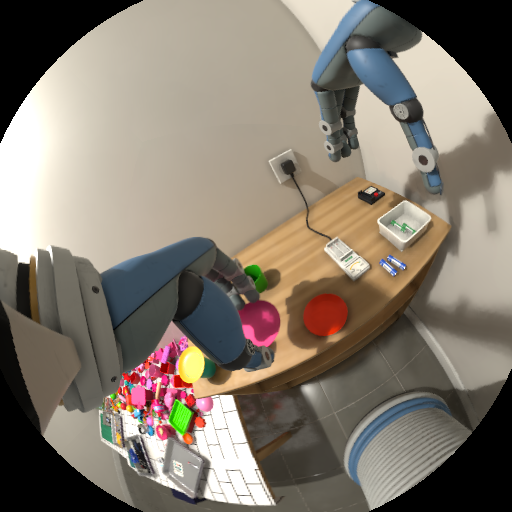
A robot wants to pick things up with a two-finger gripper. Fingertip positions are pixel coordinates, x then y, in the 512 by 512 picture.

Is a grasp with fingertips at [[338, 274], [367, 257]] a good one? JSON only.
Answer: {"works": true}

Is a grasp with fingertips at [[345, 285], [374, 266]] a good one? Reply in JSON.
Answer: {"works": false, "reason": "off_balance"}

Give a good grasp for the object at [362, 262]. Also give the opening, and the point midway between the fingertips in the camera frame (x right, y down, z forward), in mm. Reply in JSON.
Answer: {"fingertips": [[334, 267], [356, 250]], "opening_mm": 72, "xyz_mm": [212, 7, 358]}

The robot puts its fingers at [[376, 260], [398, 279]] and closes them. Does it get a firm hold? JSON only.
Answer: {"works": true}

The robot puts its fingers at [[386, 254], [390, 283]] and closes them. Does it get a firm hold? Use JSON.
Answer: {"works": false, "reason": "blocked"}

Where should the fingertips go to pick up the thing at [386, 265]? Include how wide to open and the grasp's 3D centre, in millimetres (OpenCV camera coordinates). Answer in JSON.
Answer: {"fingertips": [[378, 260], [398, 277]], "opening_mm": 63, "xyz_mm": [287, 27, 286]}

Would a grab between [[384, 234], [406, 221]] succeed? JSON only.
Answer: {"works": false, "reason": "too_narrow"}

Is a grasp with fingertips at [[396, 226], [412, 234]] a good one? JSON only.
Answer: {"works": false, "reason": "too_narrow"}

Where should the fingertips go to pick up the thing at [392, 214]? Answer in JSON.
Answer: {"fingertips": [[400, 222], [416, 245]]}

